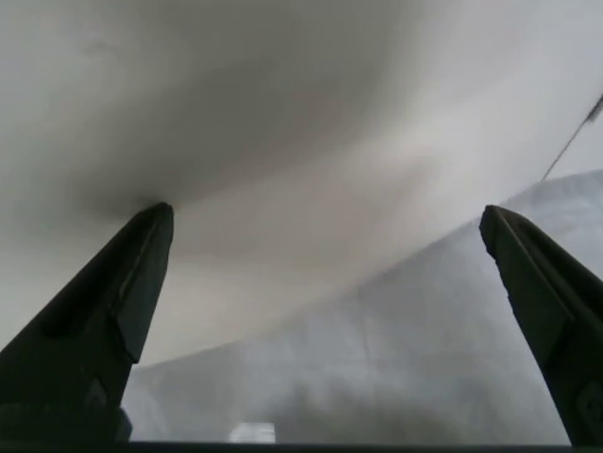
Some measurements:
The depth of pixel 491,315 is 61 cm.
The depth of pixel 398,331 is 66 cm.
The depth of pixel 457,364 is 62 cm.
The depth of pixel 444,334 is 63 cm.
The depth of pixel 297,376 is 72 cm.
The depth of pixel 451,366 is 62 cm.
From the lens, pixel 269,400 is about 74 cm away.
